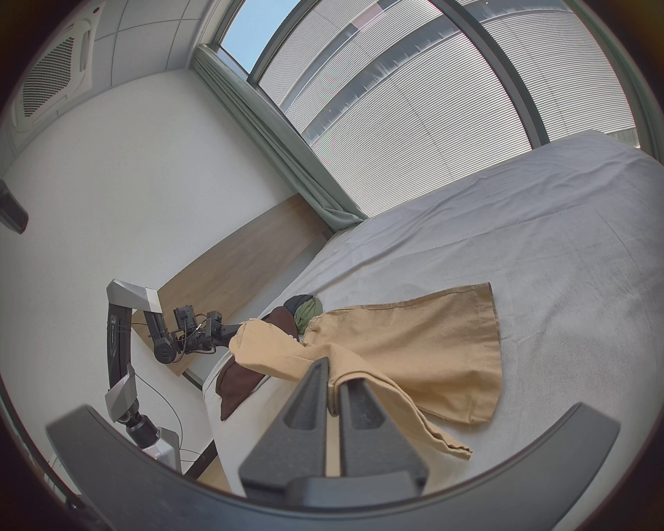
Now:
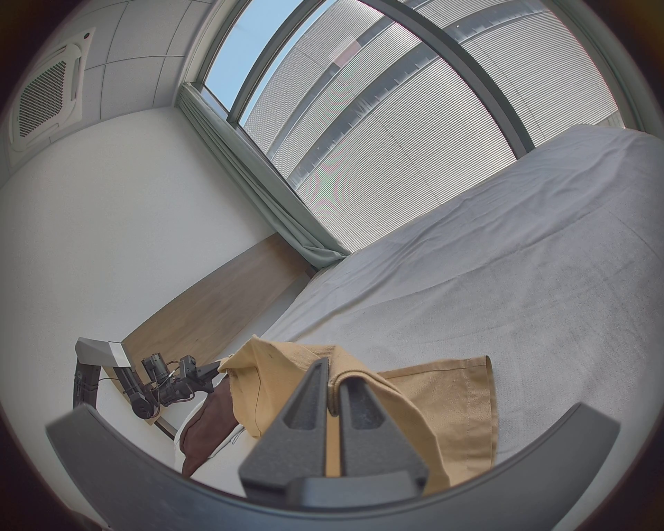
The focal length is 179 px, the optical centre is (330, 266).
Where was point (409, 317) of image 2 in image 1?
[431, 264]
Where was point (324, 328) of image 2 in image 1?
[354, 276]
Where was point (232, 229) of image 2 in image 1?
[255, 189]
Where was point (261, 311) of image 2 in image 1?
[283, 267]
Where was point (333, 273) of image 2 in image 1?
[353, 234]
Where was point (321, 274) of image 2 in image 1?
[339, 235]
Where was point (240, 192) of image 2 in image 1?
[261, 153]
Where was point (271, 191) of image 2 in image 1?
[294, 153]
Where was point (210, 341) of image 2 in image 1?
[237, 293]
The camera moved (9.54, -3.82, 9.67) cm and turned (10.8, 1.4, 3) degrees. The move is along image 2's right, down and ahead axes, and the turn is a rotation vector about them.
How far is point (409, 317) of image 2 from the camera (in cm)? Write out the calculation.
In image 1: (431, 264)
Lens distortion: too large to triangulate
Estimated depth: about 33.2 cm
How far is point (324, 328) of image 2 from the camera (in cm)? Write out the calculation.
In image 1: (354, 276)
Lens distortion: small
Without the rotation = (354, 276) rotated by (-10.8, -1.4, -3) degrees = (352, 309)
Parallax in x = 352 - 324 = 28 px
Pixels from centre = 352 - 330 = 22 px
Depth = (focal length * move right - pixels from centre * move ahead) / parallax = (179 * 9.54 - 22 * 9.67) / 28 = (1707.66 - 212.74) / 28 = 1494.92 / 28 = 53.4 cm
